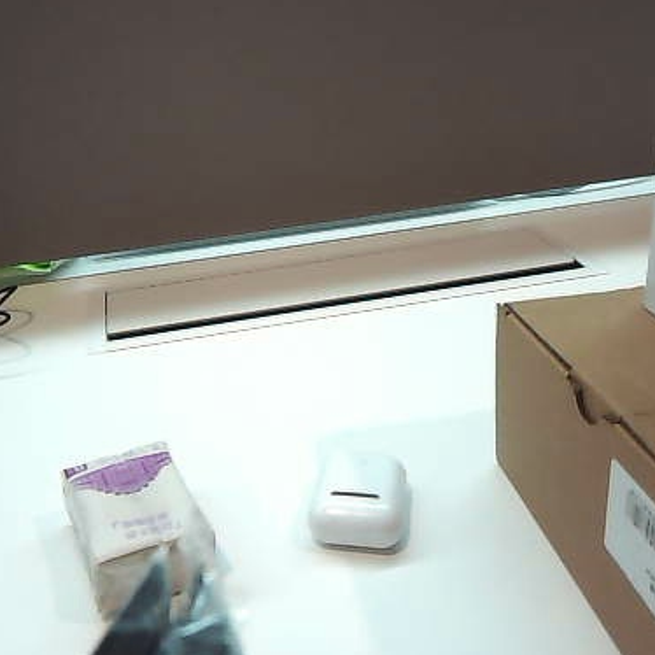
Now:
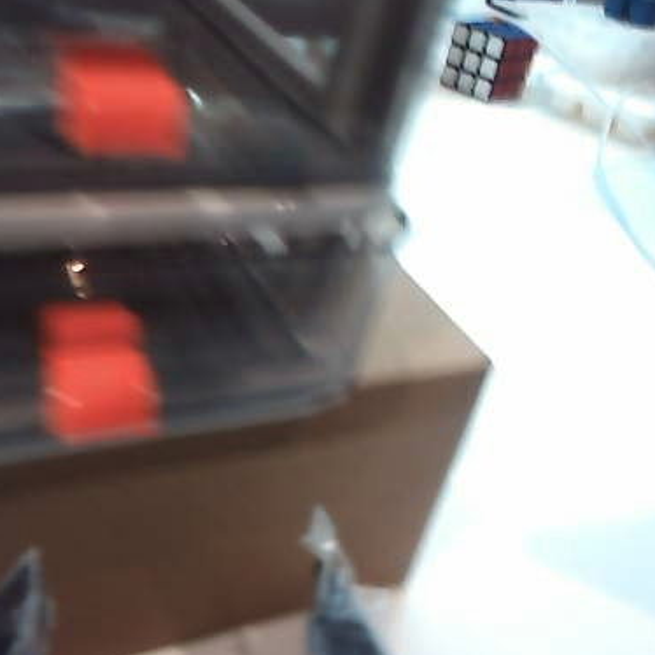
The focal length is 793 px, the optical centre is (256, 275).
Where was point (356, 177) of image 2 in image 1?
out of view
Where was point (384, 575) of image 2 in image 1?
out of view
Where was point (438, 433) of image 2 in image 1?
out of view
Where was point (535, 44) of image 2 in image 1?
out of view
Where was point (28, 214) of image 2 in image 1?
out of view
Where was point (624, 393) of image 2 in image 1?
out of view
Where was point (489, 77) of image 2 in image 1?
out of view
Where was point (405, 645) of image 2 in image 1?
out of view
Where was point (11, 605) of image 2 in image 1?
on the gripper
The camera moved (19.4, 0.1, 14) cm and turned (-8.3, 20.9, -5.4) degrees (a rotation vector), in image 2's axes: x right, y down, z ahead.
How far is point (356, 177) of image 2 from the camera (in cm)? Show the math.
Match in image 1: out of view, so can't triangulate
Depth by eye ≈ 15.9 cm
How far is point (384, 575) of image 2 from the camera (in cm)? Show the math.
Match in image 1: out of view, so can't triangulate
Depth by eye ≈ 24.2 cm
